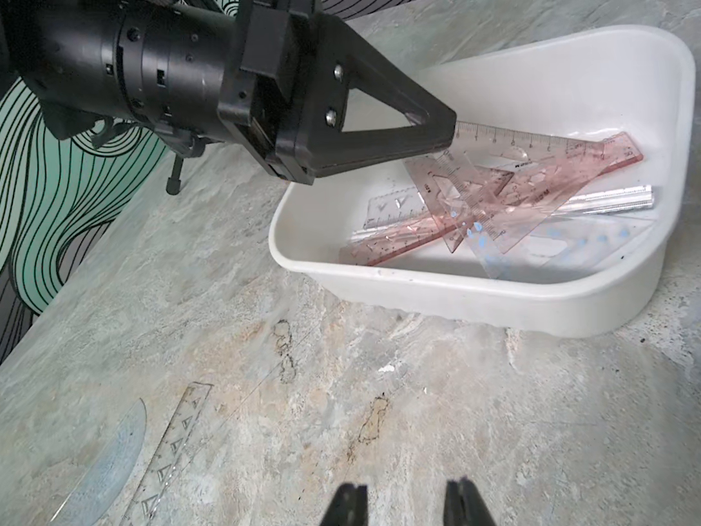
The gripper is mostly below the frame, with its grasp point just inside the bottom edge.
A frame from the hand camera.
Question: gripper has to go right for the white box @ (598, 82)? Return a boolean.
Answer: True

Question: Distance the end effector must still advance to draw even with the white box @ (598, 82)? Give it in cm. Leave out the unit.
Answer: 21.7

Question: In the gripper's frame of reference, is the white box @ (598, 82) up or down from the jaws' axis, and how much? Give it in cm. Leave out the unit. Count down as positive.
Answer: -5.8

